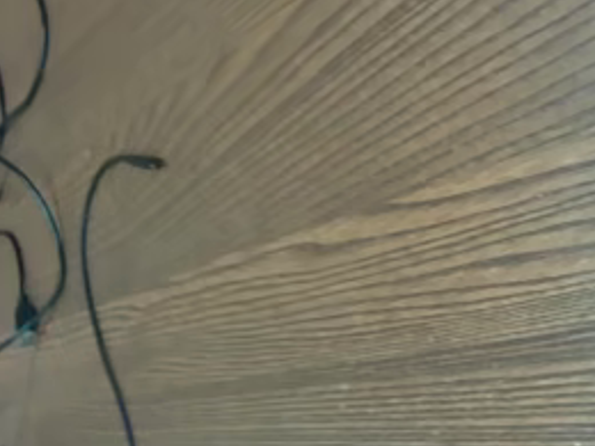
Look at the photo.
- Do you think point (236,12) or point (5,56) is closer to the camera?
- Closer: point (236,12)
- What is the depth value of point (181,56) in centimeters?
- I'd say 48.9 centimetres.
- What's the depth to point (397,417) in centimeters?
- It's roughly 35.8 centimetres from the lens.
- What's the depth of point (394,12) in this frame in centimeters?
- The depth is 35.1 centimetres.
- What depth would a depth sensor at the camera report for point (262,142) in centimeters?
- Close to 43.0 centimetres.
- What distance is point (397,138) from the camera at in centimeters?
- About 35.2 centimetres from the camera.
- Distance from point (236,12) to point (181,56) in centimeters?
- Approximately 6.1 centimetres.
